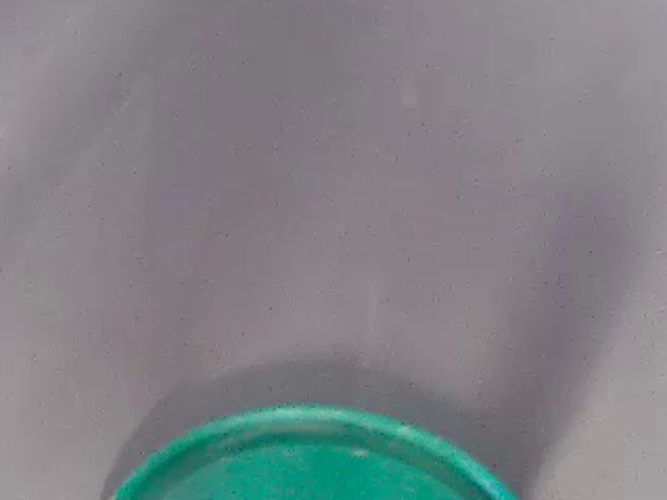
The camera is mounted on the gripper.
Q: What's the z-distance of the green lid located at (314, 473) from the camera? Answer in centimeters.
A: Somewhere near 9.1 cm.
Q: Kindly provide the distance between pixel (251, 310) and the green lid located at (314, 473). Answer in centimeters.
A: Looks like 2.9 cm.
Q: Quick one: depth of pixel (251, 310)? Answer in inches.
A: 3.9 in, roughly.
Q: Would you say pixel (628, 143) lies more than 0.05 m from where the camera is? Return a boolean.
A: true
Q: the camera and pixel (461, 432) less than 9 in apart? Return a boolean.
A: true
